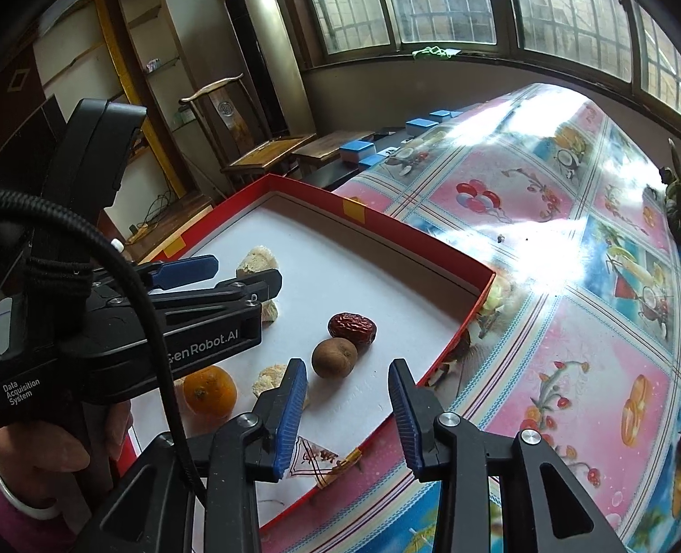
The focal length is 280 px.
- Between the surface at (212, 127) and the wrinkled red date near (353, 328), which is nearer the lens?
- the wrinkled red date near (353, 328)
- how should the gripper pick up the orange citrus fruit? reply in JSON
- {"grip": "around the sides", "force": "light", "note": "avoid squeezing, the fruit can bruise or burst"}
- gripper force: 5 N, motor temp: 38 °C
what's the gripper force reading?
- 5 N
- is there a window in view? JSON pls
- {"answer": "yes"}
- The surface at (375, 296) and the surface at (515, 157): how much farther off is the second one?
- roughly 5.7 centimetres
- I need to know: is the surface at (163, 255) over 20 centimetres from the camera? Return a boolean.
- true
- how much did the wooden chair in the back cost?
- Can't tell from a photo.
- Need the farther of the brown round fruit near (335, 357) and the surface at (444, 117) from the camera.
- the surface at (444, 117)
